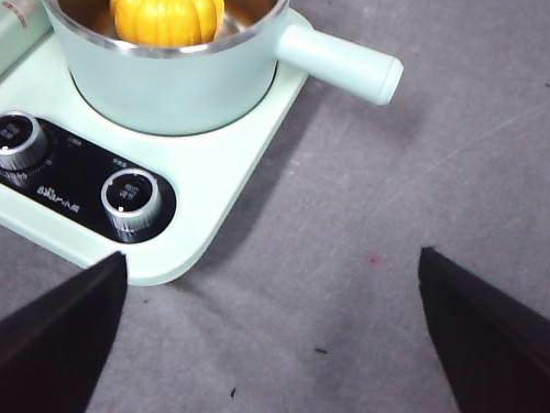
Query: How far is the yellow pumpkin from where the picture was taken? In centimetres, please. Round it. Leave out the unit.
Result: 34
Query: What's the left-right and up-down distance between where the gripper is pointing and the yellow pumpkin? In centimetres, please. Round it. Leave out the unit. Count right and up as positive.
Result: [-7, 4]
